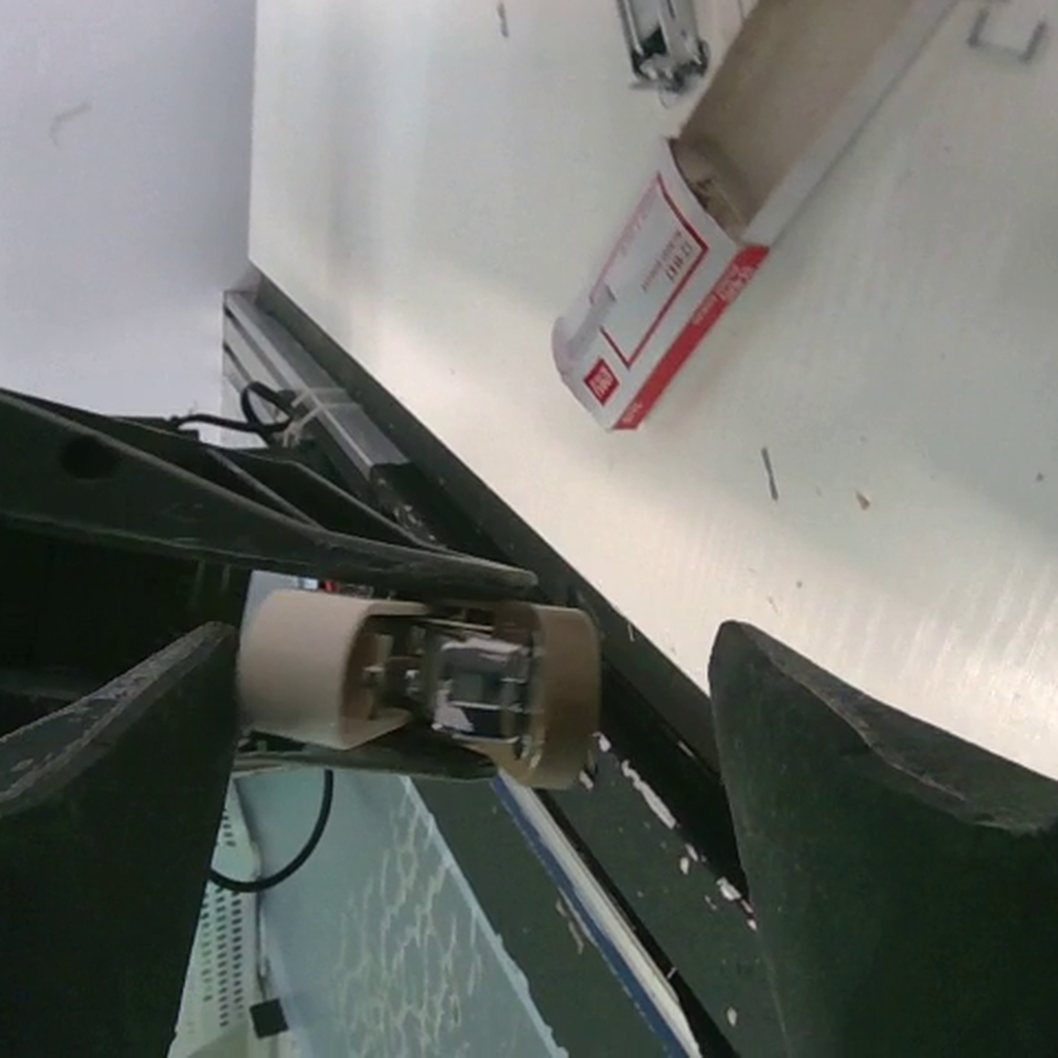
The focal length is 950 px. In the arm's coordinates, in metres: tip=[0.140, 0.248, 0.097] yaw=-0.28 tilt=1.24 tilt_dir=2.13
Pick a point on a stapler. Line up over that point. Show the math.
Stapler: at (486, 682)
Spot straight below the gripper: (909, 573)
Offset right in the picture ≈ 0.007 m (measured parallel to the ground, though from here the point appears left of the landing spot)
Offset up in the picture ≈ -0.004 m
Picture right, in the arm's axes = (cos(yaw), sin(yaw)) = (cos(-0.28), sin(-0.28)) = (0.961, -0.276)
Picture up, in the arm's axes = (-sin(yaw), cos(yaw)) = (0.276, 0.961)
Move = offset right × picture right + offset up × picture up = 0.007 × (0.961, -0.276) + (-0.004) × (0.276, 0.961) = (0.006, -0.006) m
Goal = tip + move = (0.140, 0.248) + (0.006, -0.006) = (0.146, 0.242) m
Length of the move = √(0.006² + (-0.006)²) = 0.008 m
Lined up to begin with (within 0.02 m)? 0.008 < 0.02, so yes
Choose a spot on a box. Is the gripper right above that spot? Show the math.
Box: at (655, 285)
Spot straight below the gripper: (909, 573)
Offset right in the picture ≈ -0.069 m
Offset up in the picture ≈ 0.058 m
Picture right, in the arm's axes = (cos(yaw), sin(yaw)) = (cos(-0.28), sin(-0.28)) = (0.961, -0.276)
Picture up, in the arm's axes = (-sin(yaw), cos(yaw)) = (0.276, 0.961)
Move = offset right × picture right + offset up × picture up = -0.069 × (0.961, -0.276) + 0.058 × (0.276, 0.961) = (-0.050, 0.075) m
Goal = tip + move = (0.140, 0.248) + (-0.050, 0.075) = (0.090, 0.323) m
Length of the move = √((-0.050)² + 0.075²) = 0.090 m
Lined up (within 0.02 m)? 0.090 ≥ 0.02, so no
